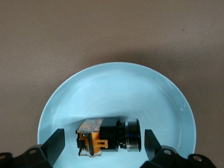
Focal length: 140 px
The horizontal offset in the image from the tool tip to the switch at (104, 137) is 0.2 centimetres right.
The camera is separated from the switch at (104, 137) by 13.7 centimetres.
